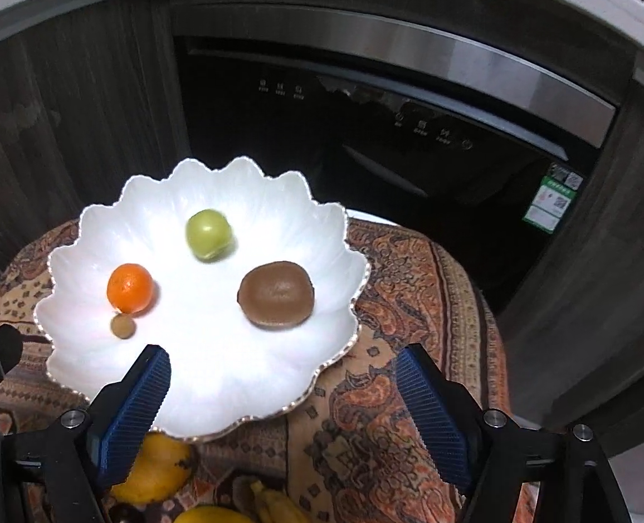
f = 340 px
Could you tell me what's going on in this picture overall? A white scalloped bowl holds a green round fruit, an orange one, a brown oval one and a tiny tan ball. It sits on a patterned cloth, with some yellow fruit near the bottom edge and a black built-in appliance behind. Two black gripper fingers with blue pads reach in from the lower corners.
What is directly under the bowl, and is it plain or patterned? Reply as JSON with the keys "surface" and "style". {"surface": "cloth", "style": "patterned"}
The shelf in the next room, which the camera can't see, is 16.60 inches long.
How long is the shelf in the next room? 16.60 inches
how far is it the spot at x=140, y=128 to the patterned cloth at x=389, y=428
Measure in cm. ~57 centimetres
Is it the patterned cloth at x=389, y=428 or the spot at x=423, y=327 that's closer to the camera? the patterned cloth at x=389, y=428
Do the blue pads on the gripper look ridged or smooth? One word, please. Ridged
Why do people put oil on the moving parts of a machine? Oil reduces friction, so the parts move smoothly and wear out more slowly.
